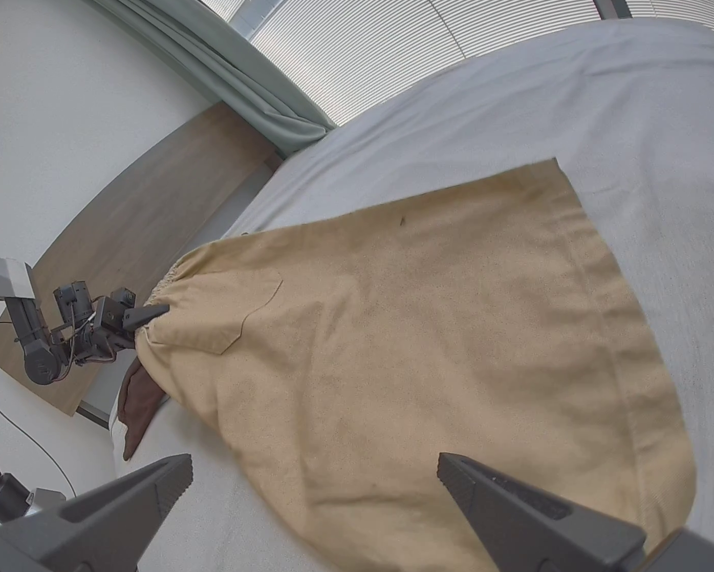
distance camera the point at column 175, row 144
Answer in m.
Approximately 0.919m.

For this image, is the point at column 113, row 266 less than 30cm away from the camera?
No.

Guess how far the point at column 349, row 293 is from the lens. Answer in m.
Roughly 0.223m.

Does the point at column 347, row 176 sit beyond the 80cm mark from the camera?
No.

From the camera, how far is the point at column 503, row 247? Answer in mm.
Roughly 179mm.

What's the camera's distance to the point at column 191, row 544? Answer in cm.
The camera is 13.3cm from the point at column 191, row 544.

